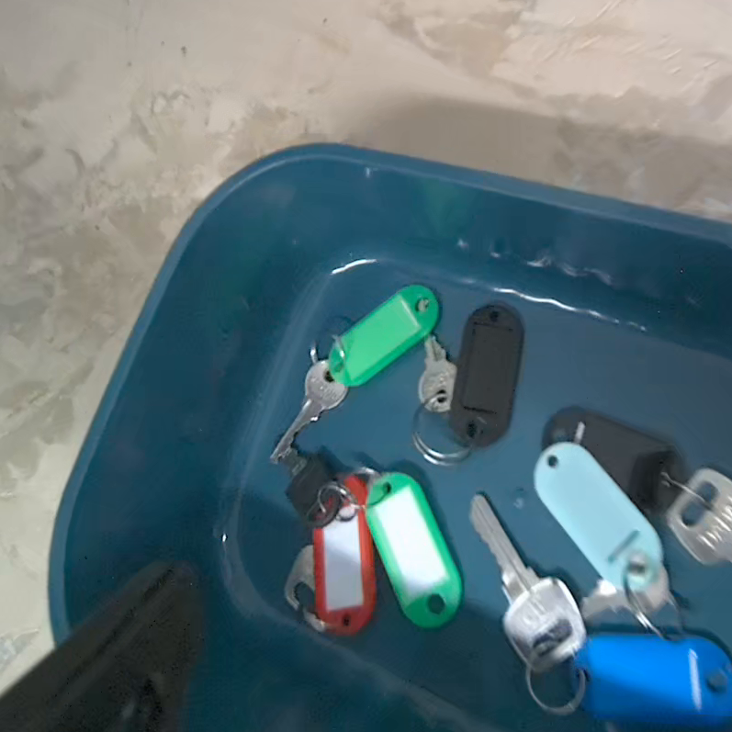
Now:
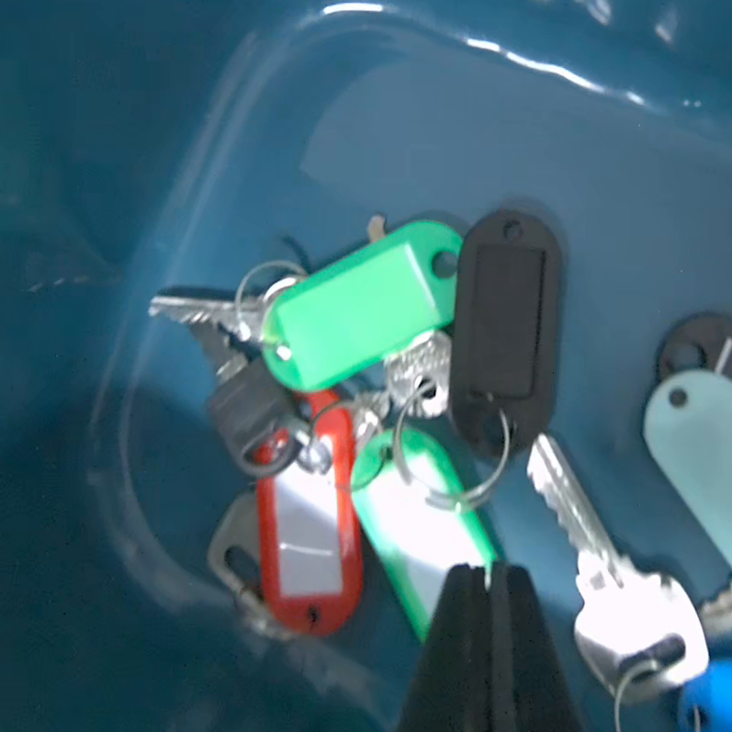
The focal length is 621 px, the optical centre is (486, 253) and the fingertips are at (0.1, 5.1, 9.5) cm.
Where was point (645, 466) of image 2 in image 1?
[537, 507]
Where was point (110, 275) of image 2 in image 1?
[229, 426]
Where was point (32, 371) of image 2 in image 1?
[187, 478]
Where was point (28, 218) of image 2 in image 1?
[195, 391]
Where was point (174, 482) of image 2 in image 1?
[263, 546]
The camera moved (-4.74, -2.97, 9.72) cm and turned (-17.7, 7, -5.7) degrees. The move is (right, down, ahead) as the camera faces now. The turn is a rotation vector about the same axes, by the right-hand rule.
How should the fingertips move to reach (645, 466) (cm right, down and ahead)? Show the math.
Same point in image 1: (537, 507)
Lens distortion: small
Corrected for the turn = (537, 507) rotated by (17.7, -7, 5.7) degrees = (445, 302)
Parallax in x = 445 - 645 = -200 px
Pixels from centre = 445 - 486 = -41 px
Depth = (focal length * move right - pixels from centre * move ahead) / parallax = (621 * (-4.74) - (-41) * 9.72) / (-200) = (-2943.54 - (-398.52)) / (-200) = -2545.02 / (-200) = 12.7 cm
Right of the camera: about 3.3 cm
Down from the camera: about 4.1 cm
From the fingertips = (right, down, depth) - fingertips = (3.3, 4.1, 12.7) - (0.1, 5.1, 9.5) = (3.2, -1.0, 3.2) cm
Would closing now pinch that exact spot? no
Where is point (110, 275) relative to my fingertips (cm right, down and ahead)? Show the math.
Same point in image 1: (229, 426)
Lens distortion: small, but non-square pixels can throw off triangulation
Estimated depth: about 12.9 cm
Right of the camera = (x - centre x) * depth / focal length = (110 - 486) * 12.9 / 621 = -7.8 cm
Down from the camera = (y - centre y) * depth / focal length = (275 - 253) * 12.9 / 621 = 0.5 cm
From the fingertips = (right, down, depth) - fingertips = (-7.8, 0.5, 12.9) - (0.1, 5.1, 9.5) = (-7.9, -4.6, 3.4) cm
Would closing now pinch that exact spot? no
